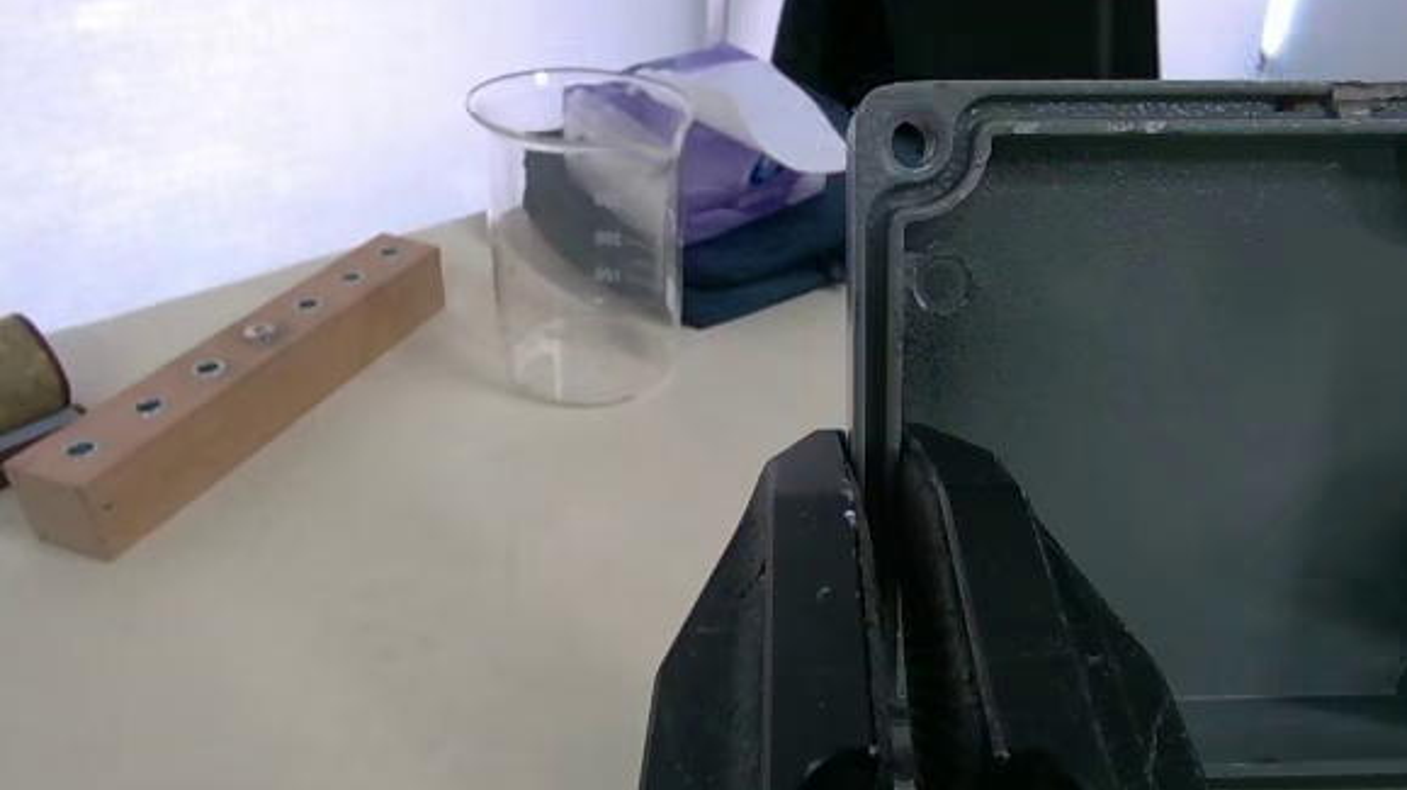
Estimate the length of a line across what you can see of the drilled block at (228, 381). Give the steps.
True size ~ 4.9 cm
Edges: (204, 341), (267, 443)
Apparent size = sqrt((267 - 204)**2 + (443 - 341)**2) = 120 px
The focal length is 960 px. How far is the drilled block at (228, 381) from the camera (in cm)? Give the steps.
Distance = focal length * true size / apparent size = 960 * 4.9 / 120 = 39.2 cm
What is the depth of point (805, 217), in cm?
51.8
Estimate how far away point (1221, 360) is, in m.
0.10
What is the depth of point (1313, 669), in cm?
11.1
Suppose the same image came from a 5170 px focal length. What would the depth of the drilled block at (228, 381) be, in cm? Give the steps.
Distance = focal length * true size / apparent size = 5170 * 4.9 / 120 = 211.1 cm
